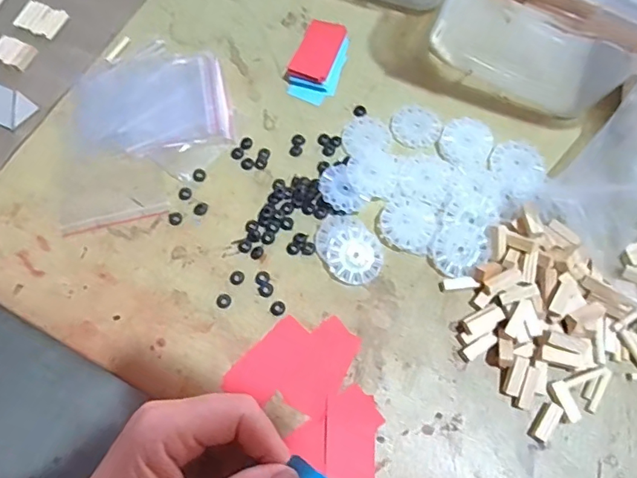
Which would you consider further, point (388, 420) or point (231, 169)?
point (231, 169)

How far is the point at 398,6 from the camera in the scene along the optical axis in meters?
0.448

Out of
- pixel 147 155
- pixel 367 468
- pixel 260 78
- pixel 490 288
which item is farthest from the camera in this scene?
pixel 260 78

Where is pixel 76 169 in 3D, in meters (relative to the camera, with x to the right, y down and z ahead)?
(-0.189, -0.054, 0.374)

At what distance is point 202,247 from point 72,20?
10.48 inches

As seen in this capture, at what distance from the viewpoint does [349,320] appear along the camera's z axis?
0.329 metres

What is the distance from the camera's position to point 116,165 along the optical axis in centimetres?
37.4

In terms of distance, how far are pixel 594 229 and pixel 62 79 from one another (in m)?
0.440

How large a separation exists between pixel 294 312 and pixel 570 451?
19.4 cm

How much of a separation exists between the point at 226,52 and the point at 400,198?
20.9 cm

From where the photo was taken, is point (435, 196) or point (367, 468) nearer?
point (367, 468)

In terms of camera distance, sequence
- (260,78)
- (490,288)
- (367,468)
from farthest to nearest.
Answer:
(260,78)
(490,288)
(367,468)

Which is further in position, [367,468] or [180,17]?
[180,17]

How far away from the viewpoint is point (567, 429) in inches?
11.79

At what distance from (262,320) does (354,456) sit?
0.341 ft

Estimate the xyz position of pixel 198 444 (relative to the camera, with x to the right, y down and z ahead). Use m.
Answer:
(-0.056, 0.095, 0.222)

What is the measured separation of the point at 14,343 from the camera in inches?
42.72

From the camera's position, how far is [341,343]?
0.322 m

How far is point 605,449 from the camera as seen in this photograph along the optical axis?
29.8 centimetres

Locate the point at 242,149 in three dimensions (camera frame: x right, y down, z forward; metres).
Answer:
(-0.061, -0.072, 0.385)

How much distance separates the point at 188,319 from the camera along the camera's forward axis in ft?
1.075

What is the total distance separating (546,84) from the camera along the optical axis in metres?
0.411

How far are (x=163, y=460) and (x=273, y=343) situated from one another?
11.7cm
